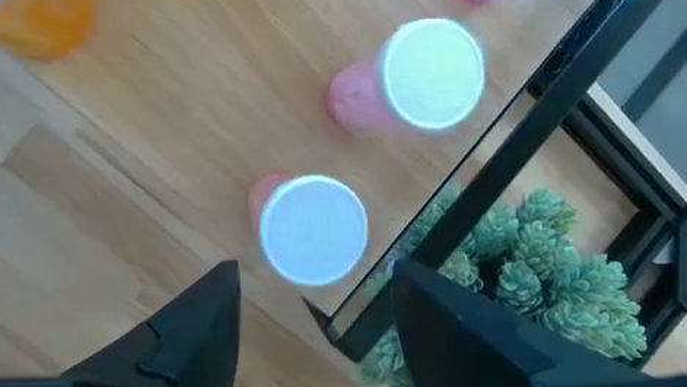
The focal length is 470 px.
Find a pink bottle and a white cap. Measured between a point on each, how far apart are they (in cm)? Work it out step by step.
Pink bottle: pixel (410, 88), depth ≈ 11.3 cm
White cap: pixel (314, 218), depth ≈ 11.3 cm
Offset in the image plane ≈ 3.9 cm
Depth offset = 11.3 − 11.3 = 0.0 cm
Straight-line distance = √(offset in the image plane² + depth offset²) = √(3.9² + 0.0²) = 3.9 cm
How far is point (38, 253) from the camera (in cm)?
30.0
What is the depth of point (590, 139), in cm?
34.2
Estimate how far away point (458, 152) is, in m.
0.182
